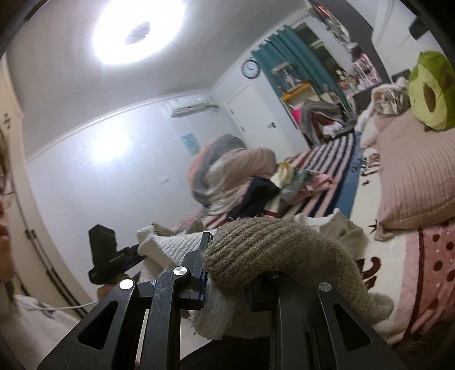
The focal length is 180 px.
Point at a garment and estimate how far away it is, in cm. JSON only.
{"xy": [261, 190], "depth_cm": 62.7}
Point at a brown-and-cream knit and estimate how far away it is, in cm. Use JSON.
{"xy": [245, 248], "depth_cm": 7.7}
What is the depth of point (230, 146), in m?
1.192
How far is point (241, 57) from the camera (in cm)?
276.3
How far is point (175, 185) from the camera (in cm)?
271.6
